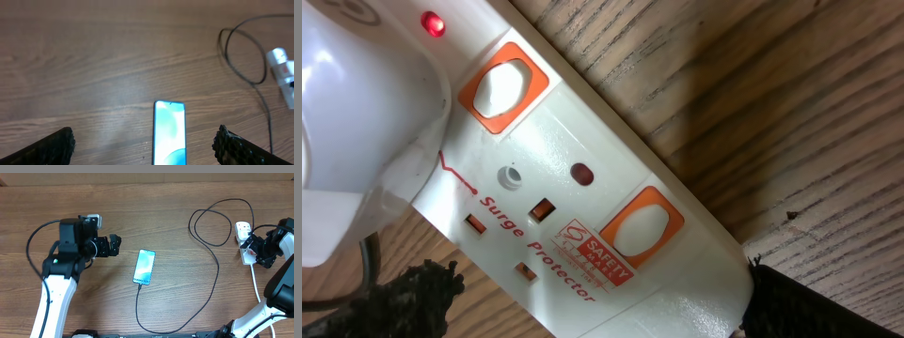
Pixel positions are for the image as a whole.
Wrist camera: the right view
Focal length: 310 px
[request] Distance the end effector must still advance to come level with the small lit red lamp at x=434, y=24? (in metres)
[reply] 0.016
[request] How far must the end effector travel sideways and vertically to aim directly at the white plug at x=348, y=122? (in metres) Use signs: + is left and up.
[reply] (0.046, 0.055)
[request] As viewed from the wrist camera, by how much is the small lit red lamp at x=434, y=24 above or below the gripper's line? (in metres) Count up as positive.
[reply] 0.072
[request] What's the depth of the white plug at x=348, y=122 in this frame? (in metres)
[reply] 0.056
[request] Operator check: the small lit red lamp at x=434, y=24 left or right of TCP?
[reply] left
